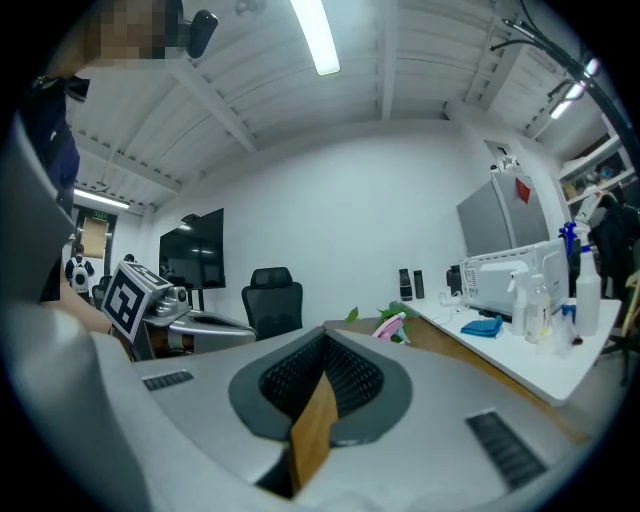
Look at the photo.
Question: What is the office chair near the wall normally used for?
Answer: Sitting at a desk

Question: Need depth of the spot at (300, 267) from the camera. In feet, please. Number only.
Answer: 4.4

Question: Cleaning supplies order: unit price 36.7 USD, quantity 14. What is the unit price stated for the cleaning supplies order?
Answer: The stated unit price is 36.7 USD.

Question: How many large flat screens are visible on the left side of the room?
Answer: There is one large flat screen.

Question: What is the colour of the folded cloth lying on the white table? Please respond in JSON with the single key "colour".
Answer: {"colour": "blue"}

